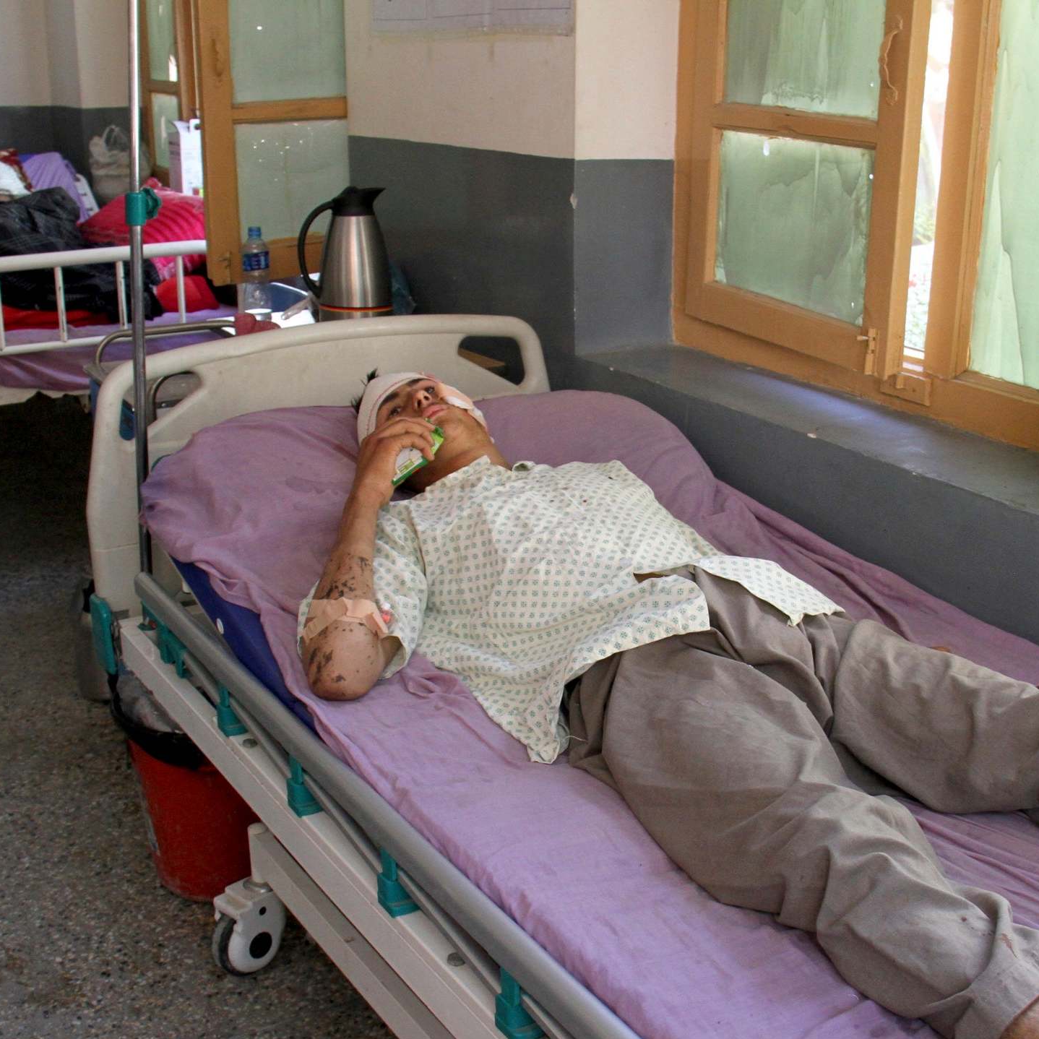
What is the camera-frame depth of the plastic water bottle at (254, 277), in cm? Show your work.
Opposite edges: (255, 226), (255, 316)
True size parallel to the image plane ≈ 24.2 cm
Size in the image = 316 - 226 = 90 px
Focal length ≈ 1340 px
Depth = focal length · true size / size in the image = 1340 · 24.2 / 90 = 360.3 cm
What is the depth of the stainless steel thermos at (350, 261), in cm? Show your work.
Opposite edges: (349, 186), (349, 318)
True size parallel to the image plane ≈ 31.7 cm
Size in the image = 318 - 186 = 132 px
Depth = focal length · true size / size in the image = 1340 · 31.7 / 132 = 321.8 cm
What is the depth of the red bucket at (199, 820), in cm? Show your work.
Opposite edges: (129, 740), (249, 875)
True size parallel to the image plane ≈ 31.1 cm
Size in the image = √((249 - 129)² + (875 - 740)²) = 181 px
Depth = focal length · true size / size in the image = 1340 · 31.1 / 181 = 230.2 cm
